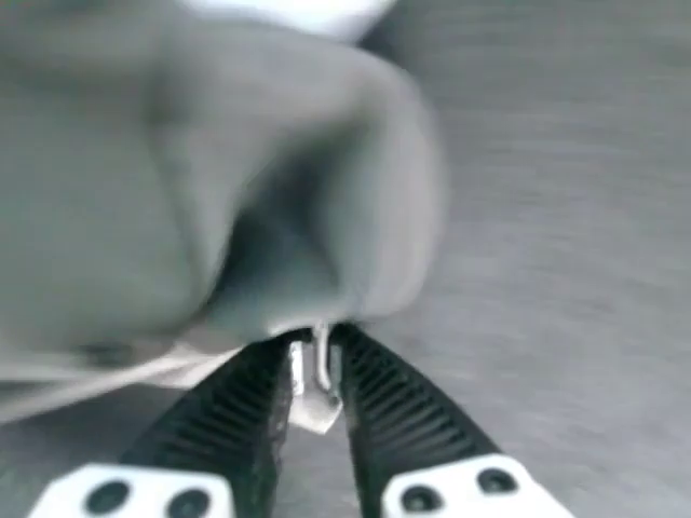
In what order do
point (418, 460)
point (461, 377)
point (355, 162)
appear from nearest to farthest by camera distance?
point (418, 460)
point (355, 162)
point (461, 377)

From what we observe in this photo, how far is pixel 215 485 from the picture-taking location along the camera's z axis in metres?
0.074

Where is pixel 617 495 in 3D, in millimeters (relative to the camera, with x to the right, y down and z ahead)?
(85, 74, 150)

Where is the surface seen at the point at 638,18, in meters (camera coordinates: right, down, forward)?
(0.059, -0.046, 0.097)

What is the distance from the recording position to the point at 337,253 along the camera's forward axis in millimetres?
114

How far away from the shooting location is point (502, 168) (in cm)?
11.1

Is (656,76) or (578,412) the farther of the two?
(578,412)

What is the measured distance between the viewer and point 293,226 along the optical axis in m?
0.113

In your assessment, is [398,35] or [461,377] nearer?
[398,35]

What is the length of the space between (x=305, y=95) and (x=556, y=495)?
139 mm

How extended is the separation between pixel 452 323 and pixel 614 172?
0.169 ft

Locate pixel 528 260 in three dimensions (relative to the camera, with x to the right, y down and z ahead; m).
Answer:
(0.046, 0.002, 0.120)

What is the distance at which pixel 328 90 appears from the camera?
0.099 metres

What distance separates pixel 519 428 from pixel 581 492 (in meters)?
0.033

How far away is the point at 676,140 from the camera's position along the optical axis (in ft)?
0.348

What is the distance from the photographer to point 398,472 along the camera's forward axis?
82 millimetres

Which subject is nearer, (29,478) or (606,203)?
(606,203)

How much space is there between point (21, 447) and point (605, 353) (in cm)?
18.0

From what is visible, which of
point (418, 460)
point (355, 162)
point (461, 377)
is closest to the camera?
point (418, 460)

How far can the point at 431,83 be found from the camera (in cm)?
10.4

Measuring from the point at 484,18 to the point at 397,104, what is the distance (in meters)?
0.024

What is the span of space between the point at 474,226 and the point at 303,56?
5.4 centimetres

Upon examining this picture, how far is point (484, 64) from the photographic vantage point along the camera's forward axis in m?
0.102
